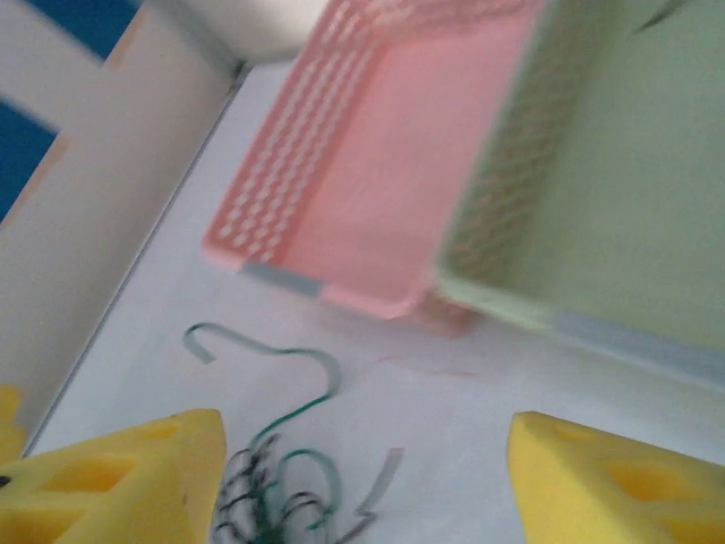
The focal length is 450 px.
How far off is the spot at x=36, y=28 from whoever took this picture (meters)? 0.524 meters
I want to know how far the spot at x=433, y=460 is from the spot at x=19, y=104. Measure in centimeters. 60.8 centimeters
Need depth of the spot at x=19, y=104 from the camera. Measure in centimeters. 52.8 centimeters
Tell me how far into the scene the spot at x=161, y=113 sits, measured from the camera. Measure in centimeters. 64.9 centimeters
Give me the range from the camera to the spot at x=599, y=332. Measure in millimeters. 168 millimeters
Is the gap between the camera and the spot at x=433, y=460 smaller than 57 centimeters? yes
